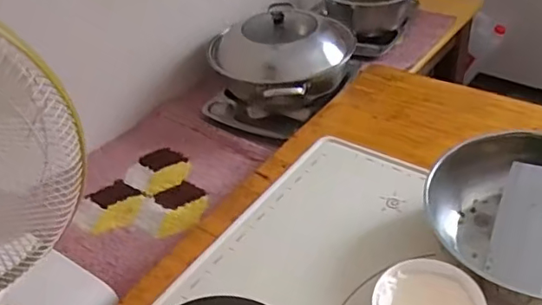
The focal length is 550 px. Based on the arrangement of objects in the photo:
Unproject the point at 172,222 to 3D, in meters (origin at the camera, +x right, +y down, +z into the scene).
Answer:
(-0.170, 0.121, 0.954)

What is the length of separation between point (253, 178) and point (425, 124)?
33.5cm

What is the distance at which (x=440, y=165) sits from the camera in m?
0.772

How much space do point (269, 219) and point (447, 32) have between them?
0.878 metres

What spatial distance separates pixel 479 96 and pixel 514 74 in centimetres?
95.9

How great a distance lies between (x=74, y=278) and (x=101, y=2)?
0.586m

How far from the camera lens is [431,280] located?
0.650 metres

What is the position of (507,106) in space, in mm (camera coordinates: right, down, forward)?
(444, -87, 1005)

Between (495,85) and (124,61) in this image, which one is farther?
(495,85)

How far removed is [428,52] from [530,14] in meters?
0.687

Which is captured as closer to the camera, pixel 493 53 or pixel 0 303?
pixel 0 303

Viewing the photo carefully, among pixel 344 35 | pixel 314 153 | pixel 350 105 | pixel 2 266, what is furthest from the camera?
pixel 344 35

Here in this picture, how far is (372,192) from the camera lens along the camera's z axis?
0.860m

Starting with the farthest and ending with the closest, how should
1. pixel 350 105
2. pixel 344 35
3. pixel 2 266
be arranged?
1. pixel 344 35
2. pixel 350 105
3. pixel 2 266

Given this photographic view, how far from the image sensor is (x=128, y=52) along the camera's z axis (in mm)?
1189

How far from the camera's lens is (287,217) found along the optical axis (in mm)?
839

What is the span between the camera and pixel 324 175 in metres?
0.906

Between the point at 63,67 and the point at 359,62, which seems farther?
the point at 359,62

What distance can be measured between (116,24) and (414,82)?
0.621 m

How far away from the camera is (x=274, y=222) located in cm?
83.3

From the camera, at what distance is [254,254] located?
0.789 meters

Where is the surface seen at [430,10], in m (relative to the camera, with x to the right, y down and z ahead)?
(0.436, -0.387, 1.488)

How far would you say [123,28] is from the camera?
3.846ft
